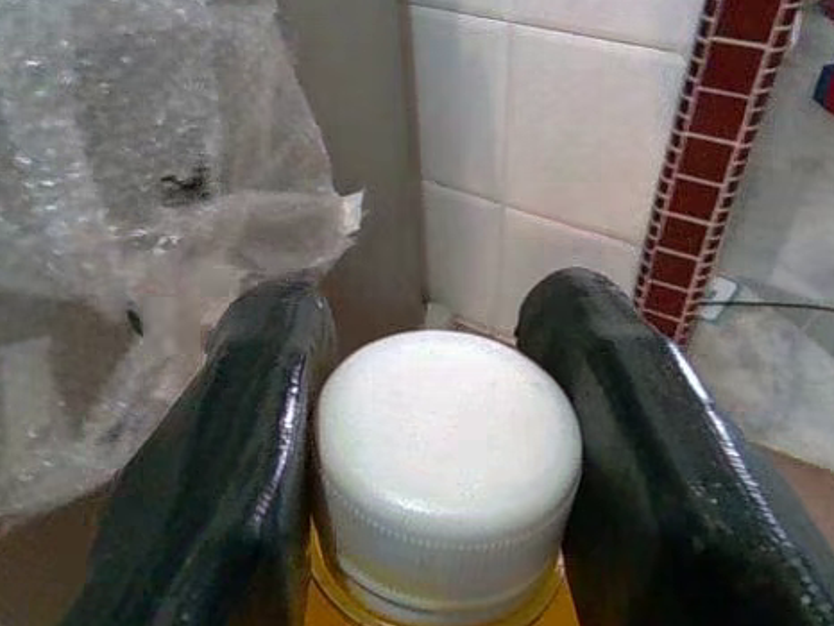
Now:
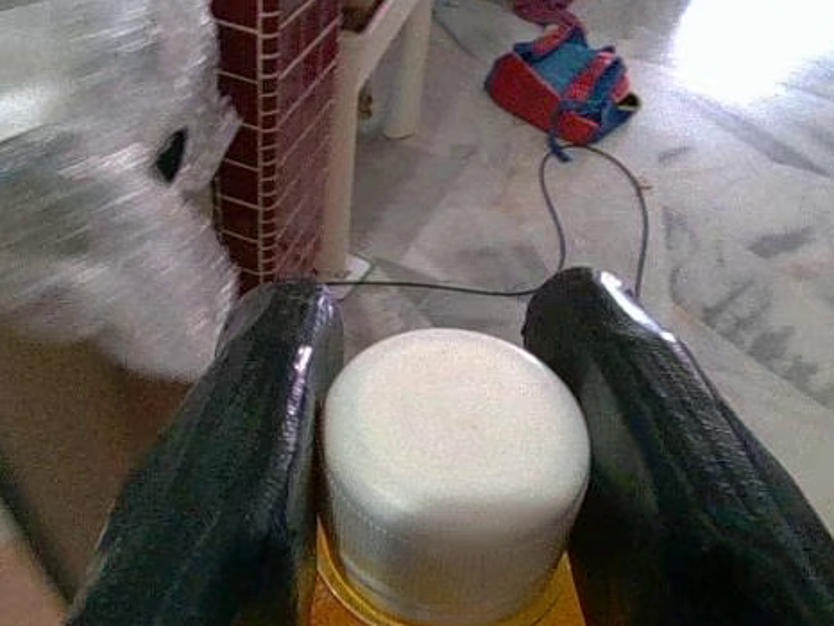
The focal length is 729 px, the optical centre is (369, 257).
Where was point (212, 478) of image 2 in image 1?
on the gripper
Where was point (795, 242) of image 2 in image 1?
out of view
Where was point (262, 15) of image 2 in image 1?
[778, 29]
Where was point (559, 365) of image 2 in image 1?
on the gripper
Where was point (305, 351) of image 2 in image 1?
on the gripper
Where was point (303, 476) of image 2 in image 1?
on the gripper
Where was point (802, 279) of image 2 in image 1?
out of view
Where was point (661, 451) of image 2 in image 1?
on the gripper
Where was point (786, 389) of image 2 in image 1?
out of view
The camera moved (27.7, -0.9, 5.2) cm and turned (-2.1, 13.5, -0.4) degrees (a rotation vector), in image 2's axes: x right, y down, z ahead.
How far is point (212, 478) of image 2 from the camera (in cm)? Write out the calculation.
Same point in image 1: it moves with the camera, so can't triangulate
Estimated depth ≈ 5.8 cm
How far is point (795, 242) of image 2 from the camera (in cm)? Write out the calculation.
Same point in image 1: out of view, so can't triangulate
Estimated depth ≈ 124.9 cm
